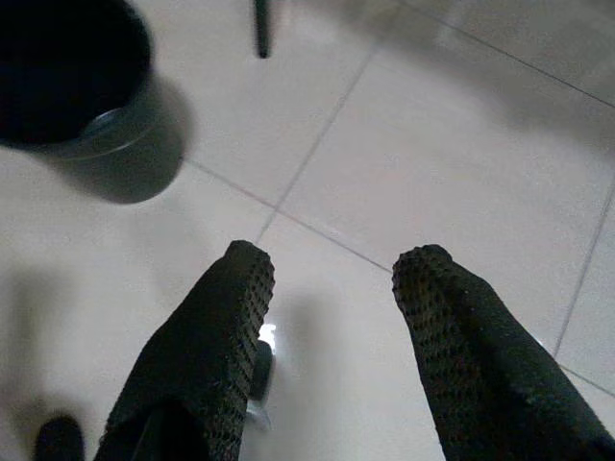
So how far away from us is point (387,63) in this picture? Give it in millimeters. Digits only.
807
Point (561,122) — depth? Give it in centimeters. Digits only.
81.3
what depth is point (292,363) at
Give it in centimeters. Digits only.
62.1
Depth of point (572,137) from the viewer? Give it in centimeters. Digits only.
80.6
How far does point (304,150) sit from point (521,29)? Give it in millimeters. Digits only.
580
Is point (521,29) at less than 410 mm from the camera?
No
